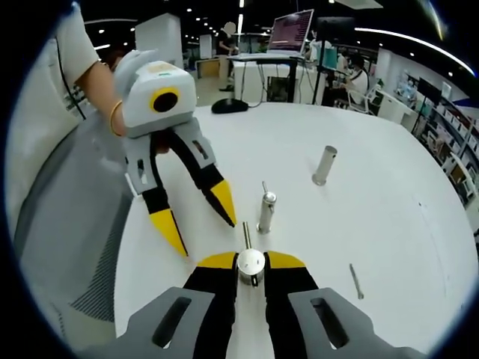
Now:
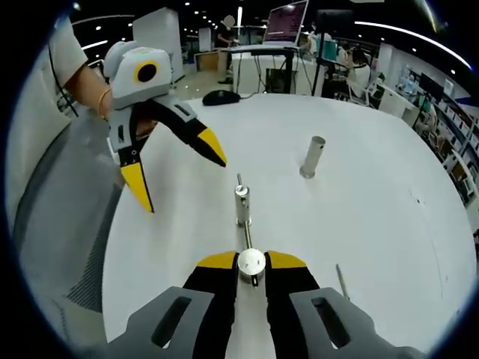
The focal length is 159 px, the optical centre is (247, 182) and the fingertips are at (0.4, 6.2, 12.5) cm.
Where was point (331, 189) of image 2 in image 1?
[341, 196]
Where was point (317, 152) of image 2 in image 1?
[329, 161]
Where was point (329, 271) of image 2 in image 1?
[343, 271]
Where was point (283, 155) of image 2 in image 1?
[295, 163]
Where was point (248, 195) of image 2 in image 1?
[274, 202]
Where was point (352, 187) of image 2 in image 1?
[360, 193]
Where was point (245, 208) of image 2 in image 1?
[271, 214]
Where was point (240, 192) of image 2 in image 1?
[269, 199]
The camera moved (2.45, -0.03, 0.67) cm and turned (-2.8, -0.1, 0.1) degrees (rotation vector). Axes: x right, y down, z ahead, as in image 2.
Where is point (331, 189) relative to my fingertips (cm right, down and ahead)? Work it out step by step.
Same point in image 1: (341, 196)
Lens distortion: too large to triangulate
Depth: about 21.6 cm
Right of the camera: about 12.6 cm
Down from the camera: about 1.0 cm
From the fingertips = (right, down, depth) - fingertips = (12.6, 1.0, 21.6) - (0.4, 6.2, 12.5) = (12.2, -5.2, 9.1) cm
Would the fingertips close on that exact spot? no
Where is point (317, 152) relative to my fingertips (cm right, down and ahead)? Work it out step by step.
Same point in image 1: (329, 161)
Lens distortion: too large to triangulate
Depth: about 19.5 cm
Right of the camera: about 9.3 cm
Down from the camera: about -4.0 cm
From the fingertips = (right, down, depth) - fingertips = (9.3, -4.0, 19.5) - (0.4, 6.2, 12.5) = (8.9, -10.2, 7.0) cm
Would the fingertips close on that exact spot? no
